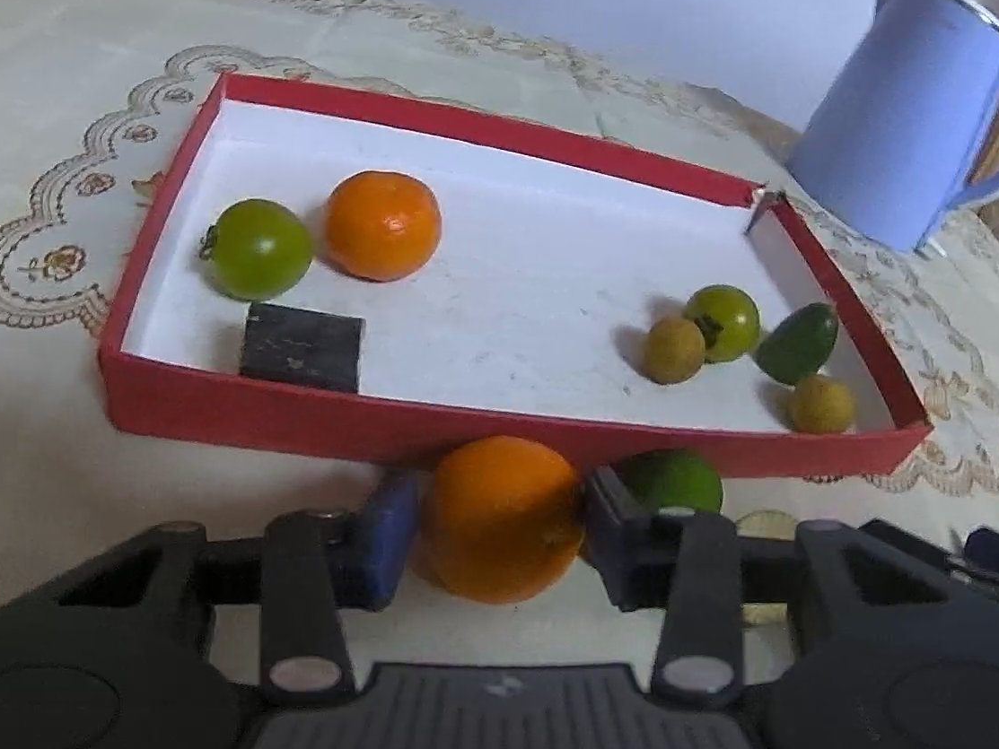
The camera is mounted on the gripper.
Ranking the objects by how close they appear to the image's bottom edge, closest first, does the orange located at (384, 219) rank above the dark block located at (309, 348)? Return JSON.
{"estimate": "no"}
If the dark block located at (309, 348) and the green cut fruit located at (798, 348) were slid sideways until both sat on one line of sight from the camera, which would block the view of the other, the green cut fruit located at (798, 348) or the dark block located at (309, 348)? Return JSON.
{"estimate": "the dark block"}
To slip past the dark block located at (309, 348) without contact, should the gripper travel along the right or left part of the frame? Return JSON.
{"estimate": "right"}
To narrow the gap between the green cut fruit located at (798, 348) and the dark block located at (309, 348) by nudging only the dark block located at (309, 348), which side of the dark block located at (309, 348) do you touch, left or right, in the camera's view? Return JSON.
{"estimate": "left"}
If the green cut fruit located at (798, 348) were dragged vertically to the bottom of the photo, would the bottom-left quarter contain it? Return JSON.
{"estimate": "no"}
If they were exactly equal in size, which would fill less of the frame: the dark block located at (309, 348) or the green cut fruit located at (798, 348)? Return JSON.
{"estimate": "the green cut fruit"}
